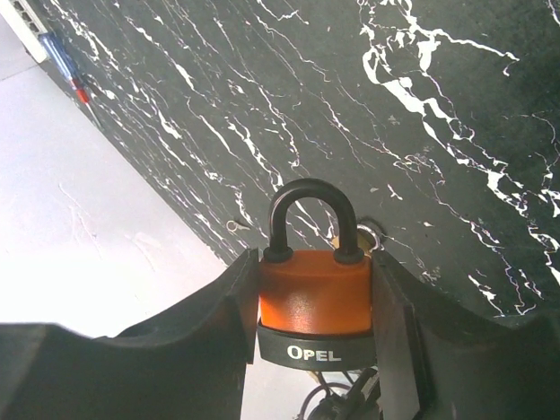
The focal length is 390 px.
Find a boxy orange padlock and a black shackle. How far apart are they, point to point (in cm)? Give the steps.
Boxy orange padlock: at (314, 326), depth ≈ 14.1 cm
Black shackle: at (306, 187), depth ≈ 14.4 cm
Offset in the image plane ≈ 5.1 cm
Depth offset = 14.4 - 14.1 = 0.3 cm
Straight-line distance = sqrt(offset in the image plane^2 + depth offset^2) = sqrt(5.1^2 + 0.3^2) = 5.1 cm
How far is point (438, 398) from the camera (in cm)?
6.7
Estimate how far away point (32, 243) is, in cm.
66.1
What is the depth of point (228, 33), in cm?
30.6
